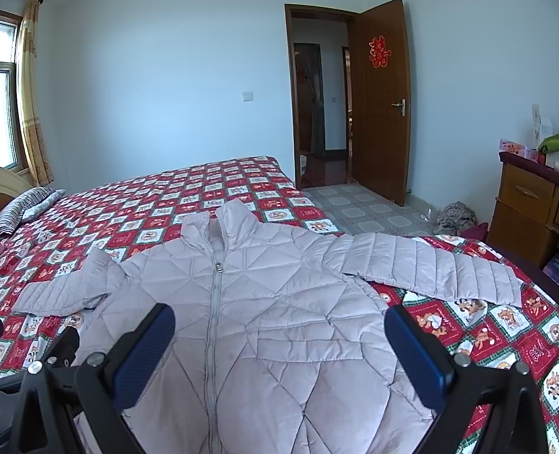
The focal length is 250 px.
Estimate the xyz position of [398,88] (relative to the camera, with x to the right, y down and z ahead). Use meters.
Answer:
(0.992, -1.171, 1.725)

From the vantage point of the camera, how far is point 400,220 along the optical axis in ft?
6.110

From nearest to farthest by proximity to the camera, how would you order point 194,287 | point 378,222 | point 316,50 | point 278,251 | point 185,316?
point 185,316, point 194,287, point 278,251, point 378,222, point 316,50

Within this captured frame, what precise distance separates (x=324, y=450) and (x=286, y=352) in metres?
0.124

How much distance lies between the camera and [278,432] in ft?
0.625

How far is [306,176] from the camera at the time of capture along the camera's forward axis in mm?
3055

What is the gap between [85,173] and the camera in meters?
1.903

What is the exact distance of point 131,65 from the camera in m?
1.654

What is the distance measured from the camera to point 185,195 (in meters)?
0.942

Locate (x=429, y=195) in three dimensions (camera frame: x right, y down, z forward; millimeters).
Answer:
(1248, -273, 1836)

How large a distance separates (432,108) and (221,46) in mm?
1864

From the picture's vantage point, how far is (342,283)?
371mm

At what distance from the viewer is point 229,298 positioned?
0.380m

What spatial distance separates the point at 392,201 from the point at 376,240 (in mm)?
1987

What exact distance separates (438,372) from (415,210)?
2.263m

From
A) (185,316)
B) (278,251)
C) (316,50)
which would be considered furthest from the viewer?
(316,50)

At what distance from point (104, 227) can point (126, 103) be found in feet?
5.651

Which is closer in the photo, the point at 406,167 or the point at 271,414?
the point at 271,414

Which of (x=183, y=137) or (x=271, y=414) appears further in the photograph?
(x=183, y=137)

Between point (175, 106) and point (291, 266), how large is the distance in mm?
2125

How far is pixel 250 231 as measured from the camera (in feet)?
1.835

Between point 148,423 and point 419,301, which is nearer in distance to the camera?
point 148,423

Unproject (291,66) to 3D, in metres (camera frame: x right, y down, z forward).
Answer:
(0.115, -1.526, 2.051)
